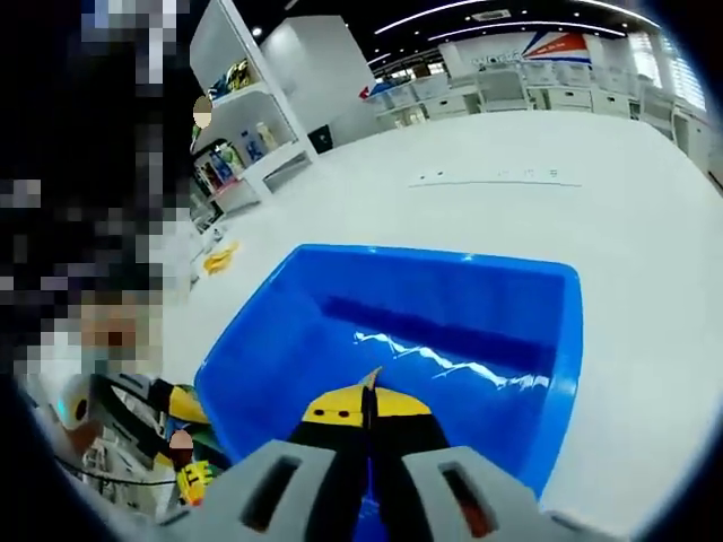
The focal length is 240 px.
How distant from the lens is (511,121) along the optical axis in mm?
504

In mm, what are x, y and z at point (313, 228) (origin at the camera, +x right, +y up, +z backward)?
(-113, 80, -428)

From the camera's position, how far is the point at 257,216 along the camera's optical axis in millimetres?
761

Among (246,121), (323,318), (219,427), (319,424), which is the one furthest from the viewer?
(246,121)

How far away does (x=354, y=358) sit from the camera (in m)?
0.19

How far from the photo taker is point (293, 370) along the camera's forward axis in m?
0.20

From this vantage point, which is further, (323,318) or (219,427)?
(323,318)

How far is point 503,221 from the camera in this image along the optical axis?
0.24 meters

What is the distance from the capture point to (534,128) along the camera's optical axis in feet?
1.36

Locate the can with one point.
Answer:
(192, 479)

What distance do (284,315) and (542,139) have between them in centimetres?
56.7

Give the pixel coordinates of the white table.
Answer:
[633,225]

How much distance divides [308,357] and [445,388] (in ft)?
0.42

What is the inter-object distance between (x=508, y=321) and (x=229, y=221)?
119.9 centimetres

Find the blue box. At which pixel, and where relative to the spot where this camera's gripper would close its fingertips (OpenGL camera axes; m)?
(452, 328), offset (0.047, 0.013, -0.041)

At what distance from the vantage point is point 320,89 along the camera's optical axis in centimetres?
208.2

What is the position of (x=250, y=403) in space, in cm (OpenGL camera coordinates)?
(-11.0, -11.7, -16.6)

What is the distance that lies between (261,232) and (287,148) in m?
0.61

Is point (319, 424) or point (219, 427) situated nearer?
point (319, 424)

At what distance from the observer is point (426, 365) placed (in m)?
0.16
